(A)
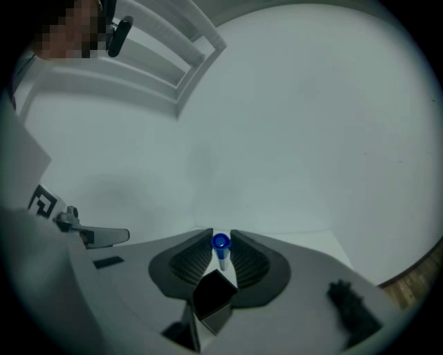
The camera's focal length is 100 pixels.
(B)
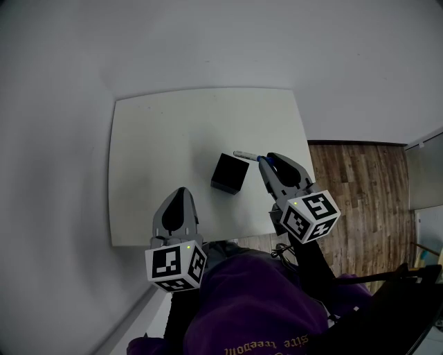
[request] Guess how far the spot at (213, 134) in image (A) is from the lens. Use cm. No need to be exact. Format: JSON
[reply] {"result_cm": 56}
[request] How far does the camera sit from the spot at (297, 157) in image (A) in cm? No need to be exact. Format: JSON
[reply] {"result_cm": 38}
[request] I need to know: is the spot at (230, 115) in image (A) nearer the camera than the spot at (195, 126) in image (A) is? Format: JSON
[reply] {"result": true}
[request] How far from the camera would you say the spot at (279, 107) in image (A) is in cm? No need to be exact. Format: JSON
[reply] {"result_cm": 38}
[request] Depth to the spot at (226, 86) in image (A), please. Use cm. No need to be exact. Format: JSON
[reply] {"result_cm": 49}
